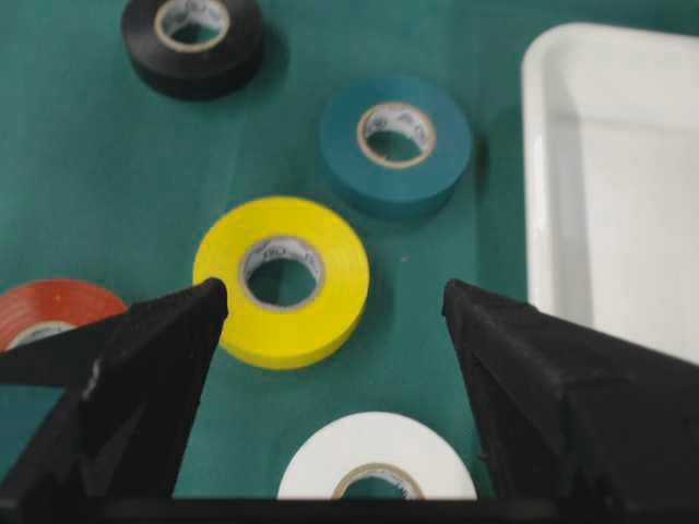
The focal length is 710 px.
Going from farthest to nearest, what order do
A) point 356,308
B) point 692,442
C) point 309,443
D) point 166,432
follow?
point 356,308, point 309,443, point 166,432, point 692,442

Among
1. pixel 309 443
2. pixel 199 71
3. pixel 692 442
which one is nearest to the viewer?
pixel 692 442

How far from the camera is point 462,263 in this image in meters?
0.33

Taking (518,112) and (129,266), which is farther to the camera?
(518,112)

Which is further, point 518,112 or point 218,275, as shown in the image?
point 518,112

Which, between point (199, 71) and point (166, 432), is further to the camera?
point (199, 71)

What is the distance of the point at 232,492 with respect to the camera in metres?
0.28

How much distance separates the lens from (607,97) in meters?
0.37

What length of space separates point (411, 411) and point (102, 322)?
201 mm

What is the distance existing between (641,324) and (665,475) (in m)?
0.26

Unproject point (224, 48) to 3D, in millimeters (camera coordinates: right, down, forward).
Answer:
(-60, -111, 353)

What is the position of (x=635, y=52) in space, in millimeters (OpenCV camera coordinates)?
(141, -107, 344)

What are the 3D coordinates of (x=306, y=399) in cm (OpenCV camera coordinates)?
(-1.6, 5.4, 29.9)

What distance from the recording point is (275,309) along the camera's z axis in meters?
0.29

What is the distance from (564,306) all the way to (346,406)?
0.360 ft

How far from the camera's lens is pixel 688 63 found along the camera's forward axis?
34.6cm

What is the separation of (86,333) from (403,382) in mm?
208

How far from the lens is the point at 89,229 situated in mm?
326

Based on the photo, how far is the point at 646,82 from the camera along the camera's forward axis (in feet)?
1.17

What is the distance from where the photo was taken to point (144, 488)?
117mm

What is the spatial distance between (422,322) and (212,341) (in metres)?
0.17

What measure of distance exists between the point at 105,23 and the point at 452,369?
0.26m

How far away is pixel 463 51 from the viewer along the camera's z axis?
38.8 cm
